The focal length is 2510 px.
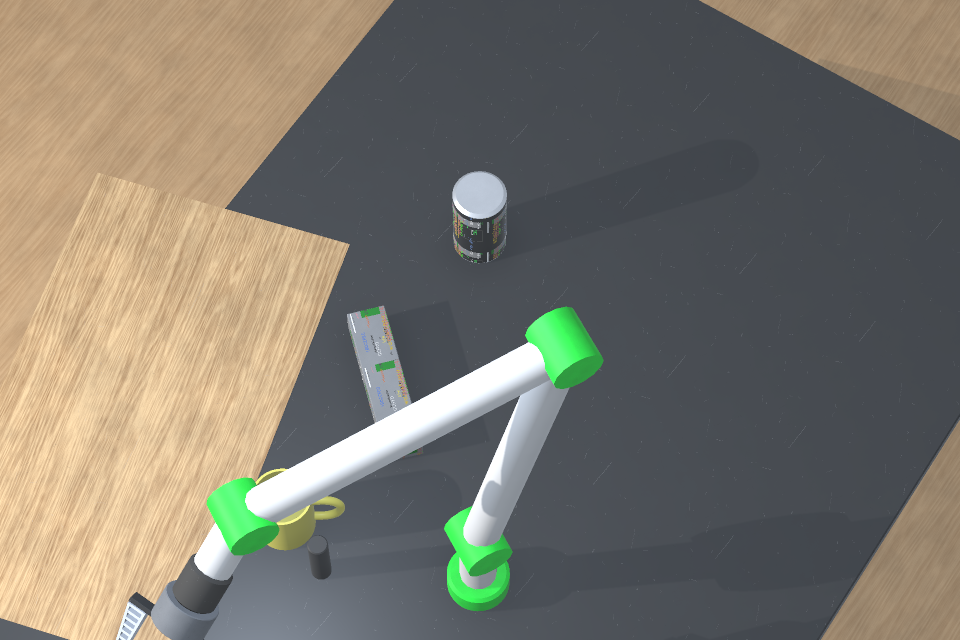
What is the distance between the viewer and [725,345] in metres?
3.081

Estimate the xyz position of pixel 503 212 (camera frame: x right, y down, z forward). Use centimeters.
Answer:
(2.9, -13.0, 304.9)

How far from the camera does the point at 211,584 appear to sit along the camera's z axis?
2.616 meters

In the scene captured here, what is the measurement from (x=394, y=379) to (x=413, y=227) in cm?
23.2

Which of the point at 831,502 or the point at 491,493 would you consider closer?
the point at 491,493

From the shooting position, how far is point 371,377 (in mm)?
3022

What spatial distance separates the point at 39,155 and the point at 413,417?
62.06 inches

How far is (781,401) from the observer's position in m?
3.047

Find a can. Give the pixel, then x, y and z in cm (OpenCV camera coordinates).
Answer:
(479, 216), at (-0.1, -12.5, 302.6)

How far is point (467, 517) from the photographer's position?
2.805 meters

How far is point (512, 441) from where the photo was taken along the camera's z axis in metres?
2.612

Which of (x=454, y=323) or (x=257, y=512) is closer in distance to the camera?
(x=257, y=512)

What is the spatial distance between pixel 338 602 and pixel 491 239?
488 mm

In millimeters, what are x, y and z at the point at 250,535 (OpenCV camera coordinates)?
(-235, 221, 2580)

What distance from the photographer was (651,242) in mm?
3147

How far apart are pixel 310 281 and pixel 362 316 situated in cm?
10.1

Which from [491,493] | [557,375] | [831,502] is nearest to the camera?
[557,375]

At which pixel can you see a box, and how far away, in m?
(379,364), 3.030 m

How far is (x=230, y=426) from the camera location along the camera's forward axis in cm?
303.2
